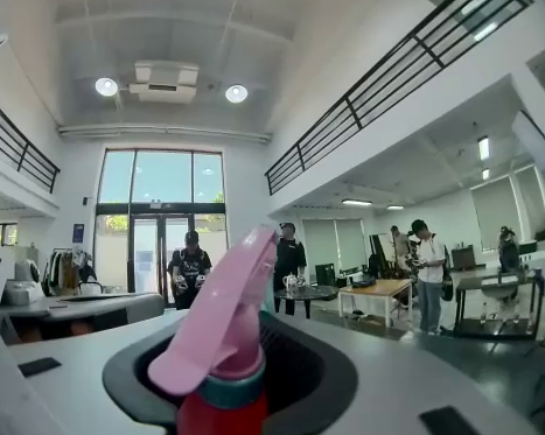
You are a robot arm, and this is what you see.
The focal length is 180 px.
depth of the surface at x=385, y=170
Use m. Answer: ~2.97 m
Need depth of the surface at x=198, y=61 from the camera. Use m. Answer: ~2.89 m
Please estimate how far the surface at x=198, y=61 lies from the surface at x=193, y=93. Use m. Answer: ~0.78 m
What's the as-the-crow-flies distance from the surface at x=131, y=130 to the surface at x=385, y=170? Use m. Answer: ~5.35 m
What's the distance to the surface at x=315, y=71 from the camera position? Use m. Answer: ~2.90 m
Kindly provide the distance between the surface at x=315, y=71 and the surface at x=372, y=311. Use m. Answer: ~4.55 m
